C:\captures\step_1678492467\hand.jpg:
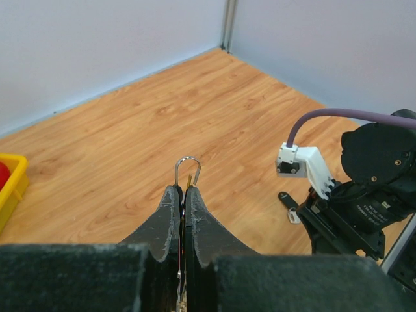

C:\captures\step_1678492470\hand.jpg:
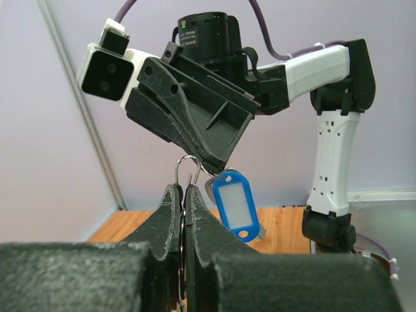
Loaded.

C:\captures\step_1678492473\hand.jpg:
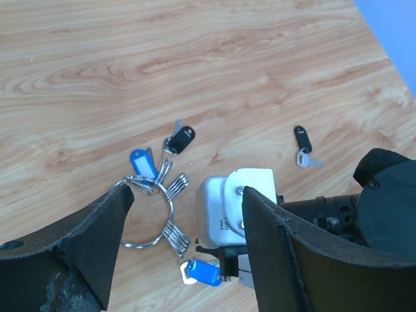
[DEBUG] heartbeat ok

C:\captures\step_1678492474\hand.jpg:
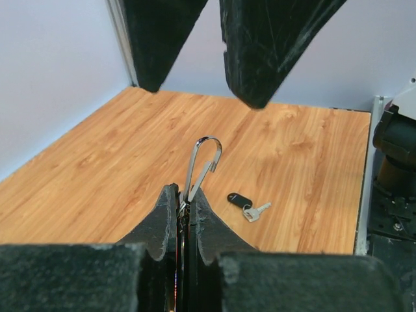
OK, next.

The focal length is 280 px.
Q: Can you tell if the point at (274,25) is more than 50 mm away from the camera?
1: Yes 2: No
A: 1: Yes
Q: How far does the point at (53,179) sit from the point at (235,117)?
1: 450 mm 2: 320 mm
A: 1: 450 mm
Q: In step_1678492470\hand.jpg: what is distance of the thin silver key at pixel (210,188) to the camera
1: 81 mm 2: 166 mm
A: 2: 166 mm
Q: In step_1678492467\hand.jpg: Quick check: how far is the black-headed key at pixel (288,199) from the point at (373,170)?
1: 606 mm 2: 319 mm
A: 2: 319 mm
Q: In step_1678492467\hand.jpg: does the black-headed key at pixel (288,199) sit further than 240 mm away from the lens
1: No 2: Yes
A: 2: Yes
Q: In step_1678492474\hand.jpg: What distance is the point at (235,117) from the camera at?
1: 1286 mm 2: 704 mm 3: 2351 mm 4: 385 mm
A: 2: 704 mm
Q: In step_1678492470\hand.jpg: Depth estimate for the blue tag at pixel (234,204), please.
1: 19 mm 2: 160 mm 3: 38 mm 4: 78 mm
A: 2: 160 mm
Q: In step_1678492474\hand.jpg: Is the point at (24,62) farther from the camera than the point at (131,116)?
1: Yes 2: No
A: 2: No
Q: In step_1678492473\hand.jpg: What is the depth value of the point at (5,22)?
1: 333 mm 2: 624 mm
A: 1: 333 mm
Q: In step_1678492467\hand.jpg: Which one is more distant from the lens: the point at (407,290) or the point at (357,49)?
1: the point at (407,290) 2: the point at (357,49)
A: 2: the point at (357,49)
